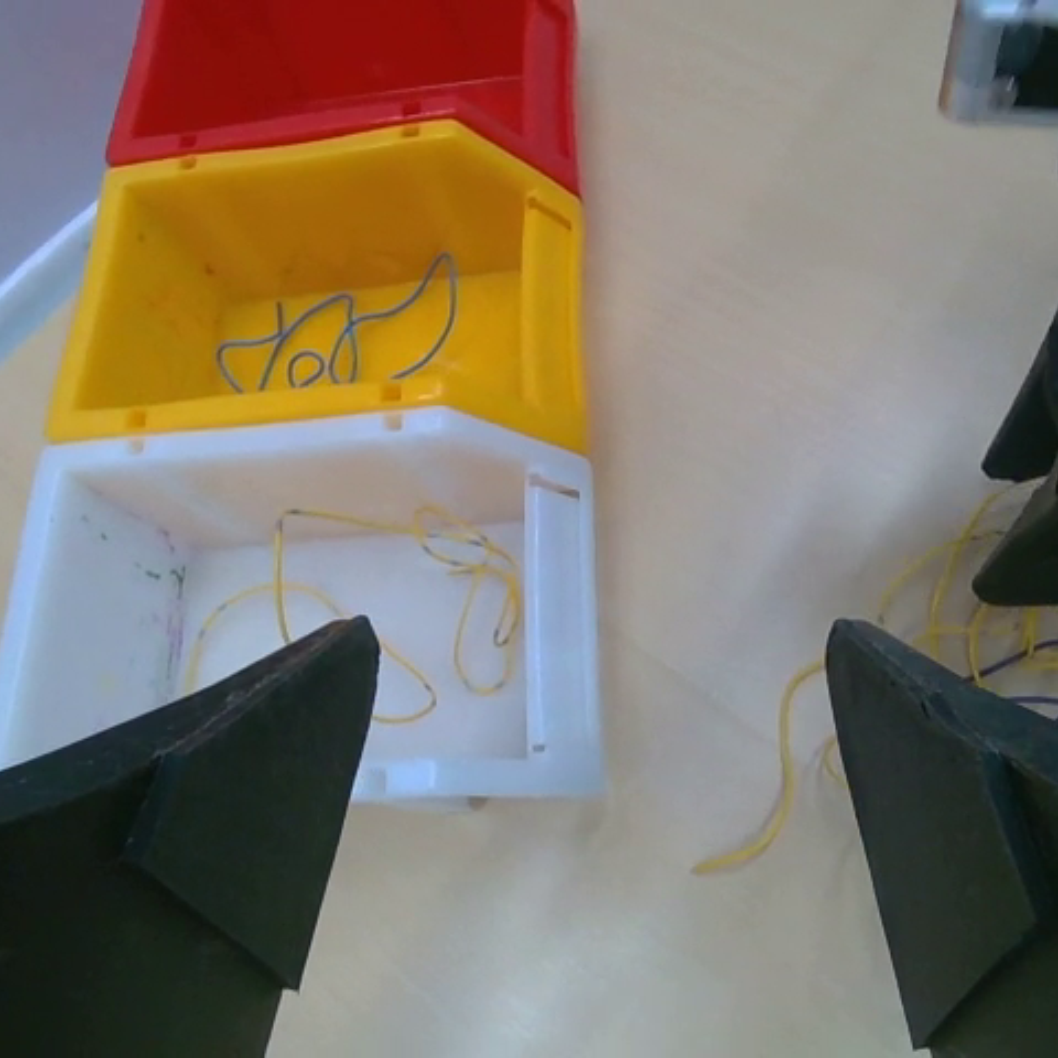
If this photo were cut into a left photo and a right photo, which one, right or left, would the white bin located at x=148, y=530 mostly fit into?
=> left
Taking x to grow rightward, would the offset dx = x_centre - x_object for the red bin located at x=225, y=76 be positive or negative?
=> positive
